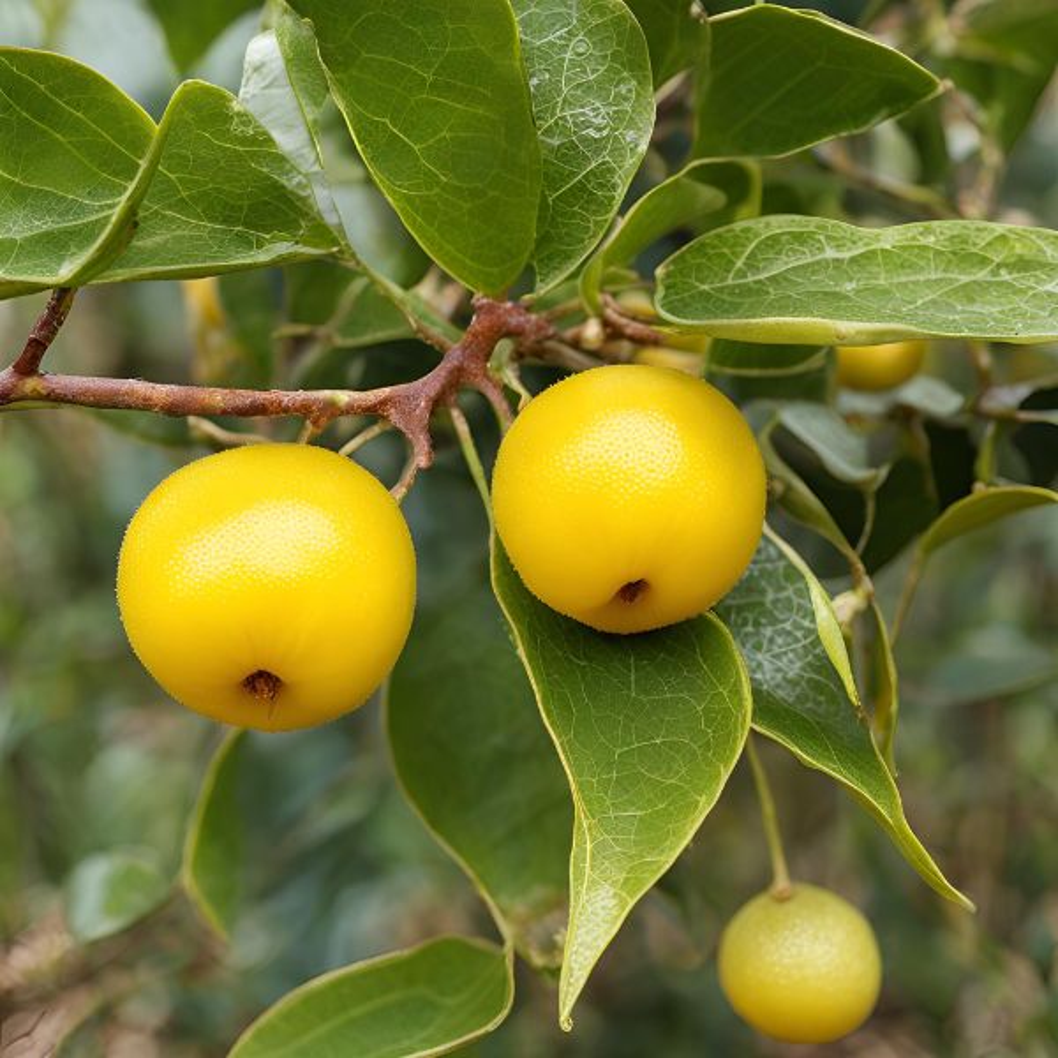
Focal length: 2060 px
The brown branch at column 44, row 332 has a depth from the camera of 0.202 m.
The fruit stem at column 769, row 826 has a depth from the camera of 0.260 m.
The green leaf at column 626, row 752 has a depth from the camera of 0.203 m.
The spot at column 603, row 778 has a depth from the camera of 0.199 m.
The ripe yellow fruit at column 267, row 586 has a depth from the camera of 0.192 m.
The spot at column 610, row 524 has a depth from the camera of 0.193 m.
